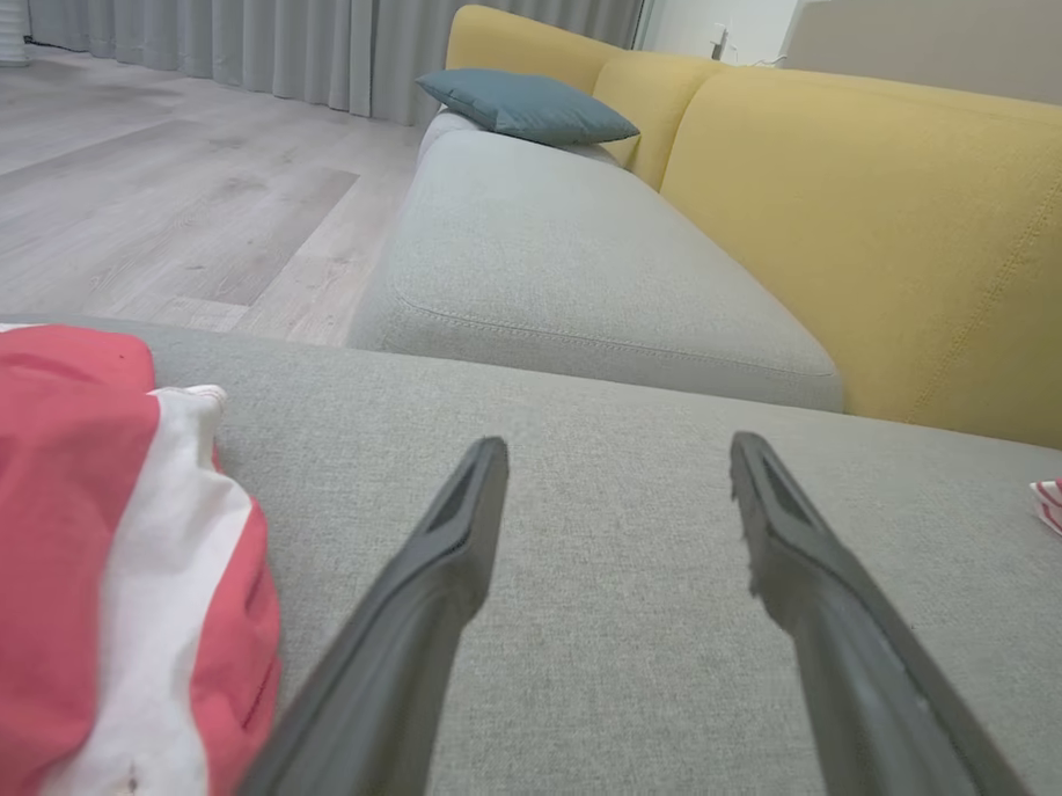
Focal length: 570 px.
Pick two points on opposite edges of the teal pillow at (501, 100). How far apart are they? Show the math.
Physical size ≈ 66.0 cm
Opposite edges: (417, 80), (637, 132)
Apparent size = √((637 − 417)² + (132 − 80)²) = 226 px
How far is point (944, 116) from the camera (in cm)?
68.7
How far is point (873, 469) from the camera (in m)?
0.386
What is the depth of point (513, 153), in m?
1.168
